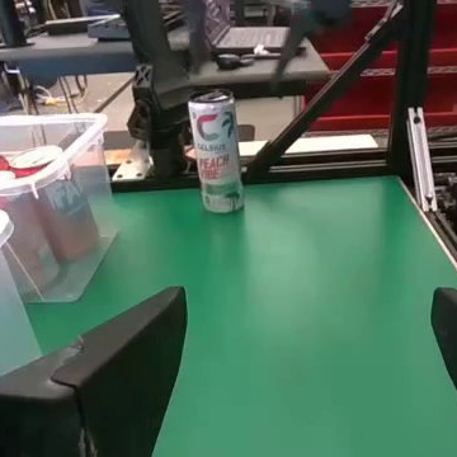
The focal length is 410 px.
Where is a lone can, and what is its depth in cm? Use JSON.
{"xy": [216, 151], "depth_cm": 52.8}
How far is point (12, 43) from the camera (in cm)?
97.4
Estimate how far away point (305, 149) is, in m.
0.731
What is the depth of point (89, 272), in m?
0.476
